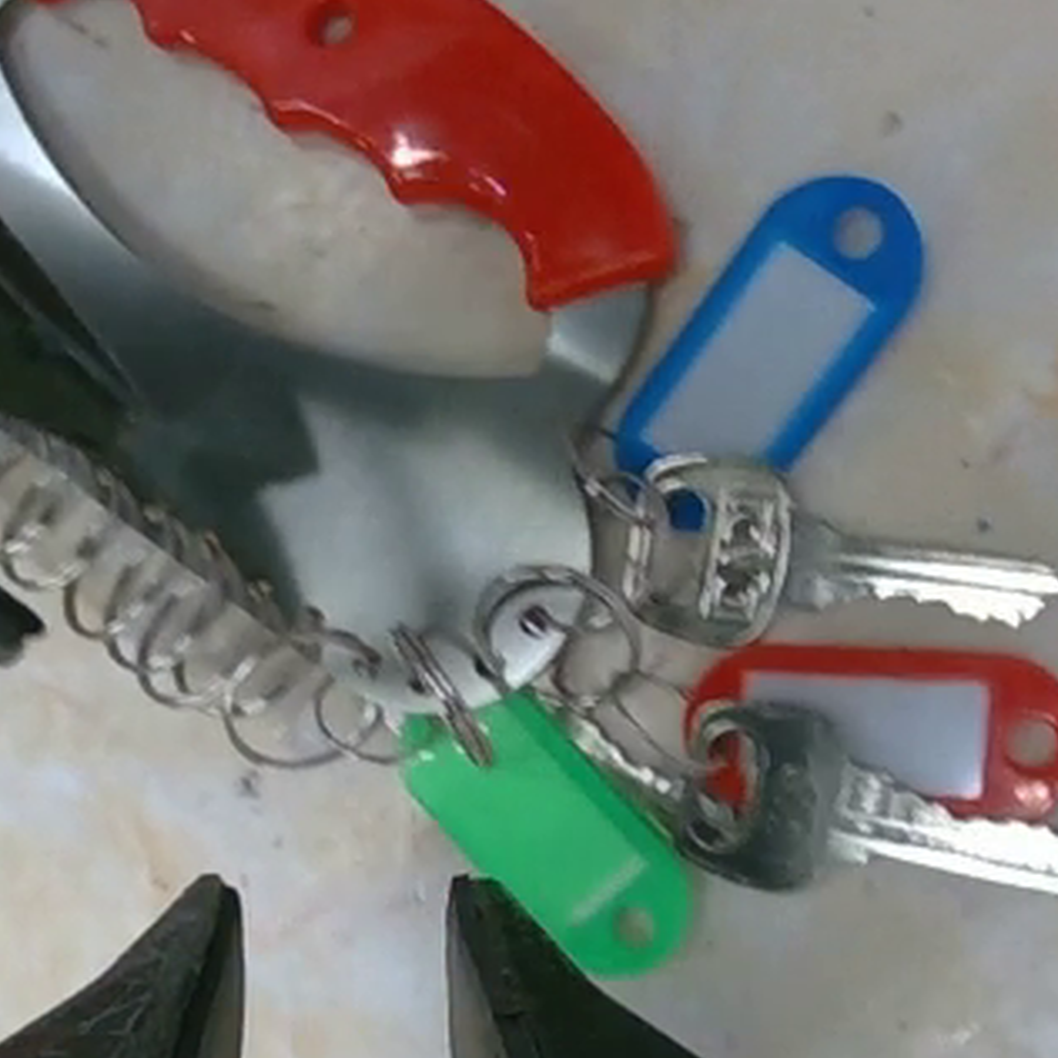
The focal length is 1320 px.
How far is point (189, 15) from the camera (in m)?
0.188
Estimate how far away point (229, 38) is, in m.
0.186
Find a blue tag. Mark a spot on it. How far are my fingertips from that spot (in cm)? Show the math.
Where the fingertips would meet: pixel (351, 902), depth ~ 14.9 cm
Blue tag: pixel (821, 286), depth ~ 16.5 cm
Forward = object depth - fingertip depth = 16.5 - 14.9 = 1.6 cm
Right of the fingertips ~ 5.9 cm
Down from the fingertips ~ -7.5 cm
Total distance = sqrt(forward**2 + right**2 + down**2) = sqrt(1.6**2 + 5.9**2 + (-7.5)**2) = 9.7 cm
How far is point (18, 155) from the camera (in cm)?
20.2
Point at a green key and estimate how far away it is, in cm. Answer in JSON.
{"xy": [544, 828], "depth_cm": 17.9}
